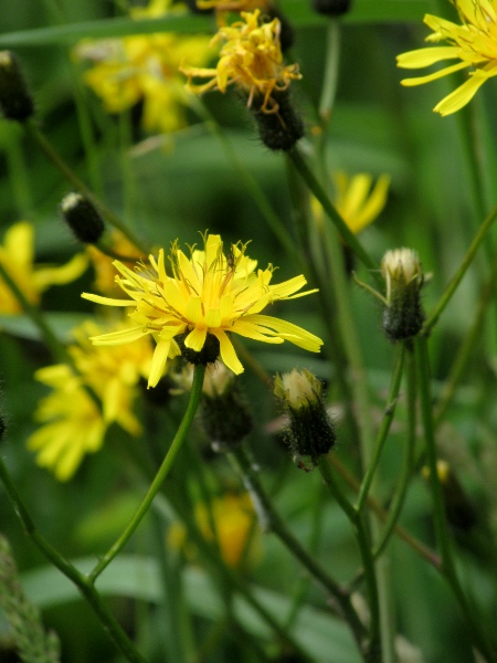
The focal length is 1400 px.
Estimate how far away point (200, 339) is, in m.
0.147
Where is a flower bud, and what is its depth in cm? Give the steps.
Position in the image: (305, 416)
Endpoints: (294, 368), (316, 463)
Size in pixels = sqrt((316 - 294)^2 + (463 - 368)^2) = 98 px
Physical size: about 1.1 cm
Distance from the camera = focal length * physical size / size in pixels = 1400 * 1.1 / 98 = 15.7 cm
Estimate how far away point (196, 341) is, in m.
0.146
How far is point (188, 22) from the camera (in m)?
0.215
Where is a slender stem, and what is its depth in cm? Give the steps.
Position in the image: (158, 475)
Endpoints: (92, 583), (204, 367)
Size in pixels = sqrt((204 - 92)^2 + (583 - 367)^2) = 243 px
Physical size: about 2.5 cm
Distance from the camera = focal length * physical size / size in pixels = 1400 * 2.5 / 243 = 14.4 cm
